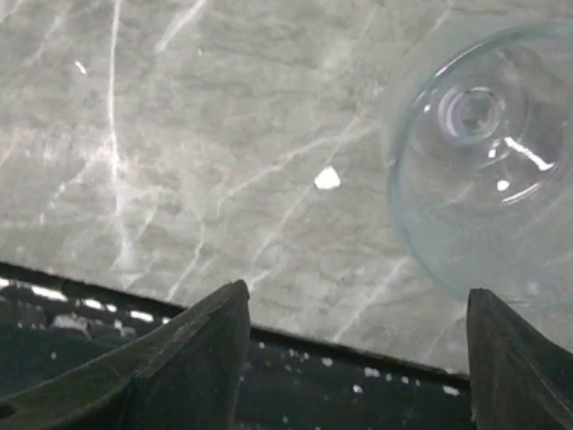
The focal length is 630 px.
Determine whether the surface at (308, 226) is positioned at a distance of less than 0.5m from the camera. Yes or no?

Yes.

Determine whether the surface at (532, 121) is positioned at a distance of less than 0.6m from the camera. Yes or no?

Yes.

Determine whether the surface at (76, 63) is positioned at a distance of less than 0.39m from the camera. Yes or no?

Yes.

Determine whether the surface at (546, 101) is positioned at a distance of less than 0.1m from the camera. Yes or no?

No.

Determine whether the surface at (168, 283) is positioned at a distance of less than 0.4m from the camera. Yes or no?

Yes.

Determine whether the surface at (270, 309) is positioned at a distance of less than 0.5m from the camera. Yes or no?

Yes.

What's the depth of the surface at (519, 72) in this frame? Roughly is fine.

0.24m.

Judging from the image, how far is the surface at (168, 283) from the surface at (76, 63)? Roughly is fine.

0.10m.

